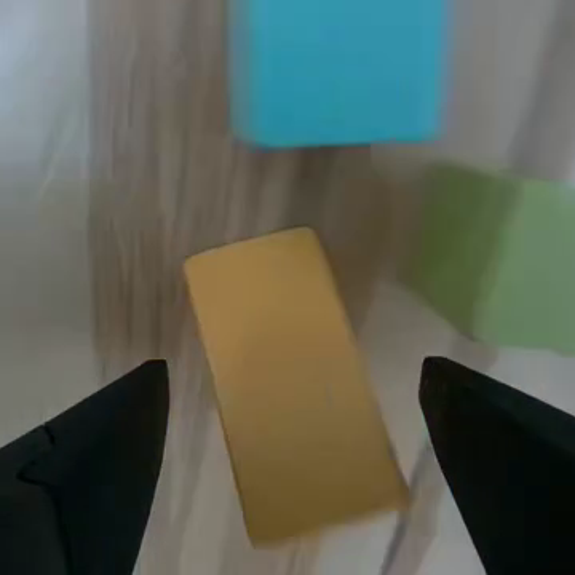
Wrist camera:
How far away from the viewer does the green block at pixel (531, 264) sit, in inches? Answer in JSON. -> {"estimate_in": 3.5}
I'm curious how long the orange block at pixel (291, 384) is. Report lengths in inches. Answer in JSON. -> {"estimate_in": 2.2}
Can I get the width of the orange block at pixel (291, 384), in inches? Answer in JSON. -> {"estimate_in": 1.1}
